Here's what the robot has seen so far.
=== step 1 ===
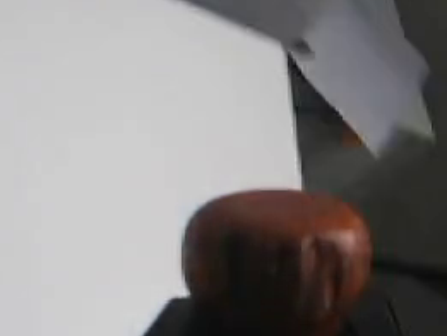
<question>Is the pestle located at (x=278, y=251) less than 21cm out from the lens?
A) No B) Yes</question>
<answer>B</answer>
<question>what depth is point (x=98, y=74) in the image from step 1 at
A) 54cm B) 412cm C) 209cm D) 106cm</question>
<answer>A</answer>
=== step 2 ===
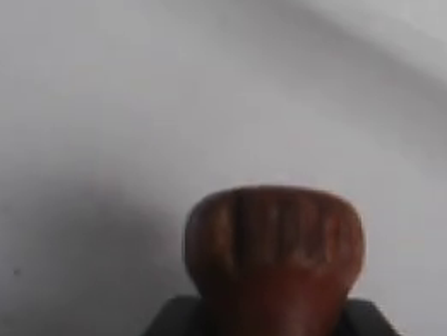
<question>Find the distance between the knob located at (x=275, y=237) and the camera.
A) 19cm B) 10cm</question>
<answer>B</answer>
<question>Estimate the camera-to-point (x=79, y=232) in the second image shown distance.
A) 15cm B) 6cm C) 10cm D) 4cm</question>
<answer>A</answer>
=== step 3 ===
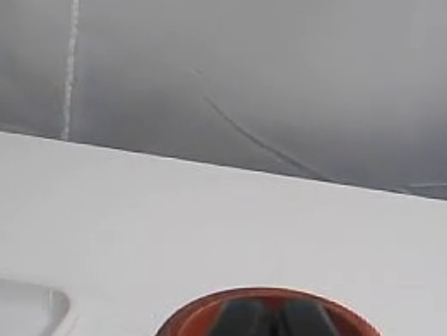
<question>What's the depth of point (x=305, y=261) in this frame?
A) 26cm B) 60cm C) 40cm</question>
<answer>B</answer>
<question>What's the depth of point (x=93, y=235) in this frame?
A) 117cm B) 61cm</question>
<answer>B</answer>
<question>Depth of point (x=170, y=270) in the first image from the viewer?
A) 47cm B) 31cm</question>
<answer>A</answer>
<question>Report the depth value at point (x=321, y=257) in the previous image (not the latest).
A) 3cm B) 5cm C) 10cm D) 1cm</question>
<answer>C</answer>
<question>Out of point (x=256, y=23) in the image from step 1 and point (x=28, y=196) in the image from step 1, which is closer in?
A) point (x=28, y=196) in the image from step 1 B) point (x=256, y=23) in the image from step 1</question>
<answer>A</answer>
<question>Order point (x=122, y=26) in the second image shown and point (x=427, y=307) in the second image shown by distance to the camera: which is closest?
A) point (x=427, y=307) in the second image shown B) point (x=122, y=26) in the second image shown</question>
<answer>A</answer>
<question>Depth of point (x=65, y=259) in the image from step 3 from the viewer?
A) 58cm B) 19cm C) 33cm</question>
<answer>A</answer>
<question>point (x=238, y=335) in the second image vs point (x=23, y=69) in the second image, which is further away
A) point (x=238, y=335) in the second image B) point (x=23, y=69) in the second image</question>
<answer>B</answer>
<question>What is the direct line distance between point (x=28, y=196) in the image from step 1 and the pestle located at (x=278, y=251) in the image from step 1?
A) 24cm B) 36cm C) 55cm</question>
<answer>B</answer>
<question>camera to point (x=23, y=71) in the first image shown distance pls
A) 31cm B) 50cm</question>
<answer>B</answer>
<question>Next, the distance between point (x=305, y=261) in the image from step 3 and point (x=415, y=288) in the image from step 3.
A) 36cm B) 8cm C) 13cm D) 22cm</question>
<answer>B</answer>
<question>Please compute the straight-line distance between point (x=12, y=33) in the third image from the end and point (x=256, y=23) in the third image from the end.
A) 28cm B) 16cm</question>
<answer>A</answer>
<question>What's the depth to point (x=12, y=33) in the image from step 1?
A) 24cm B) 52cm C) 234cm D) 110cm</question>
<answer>B</answer>
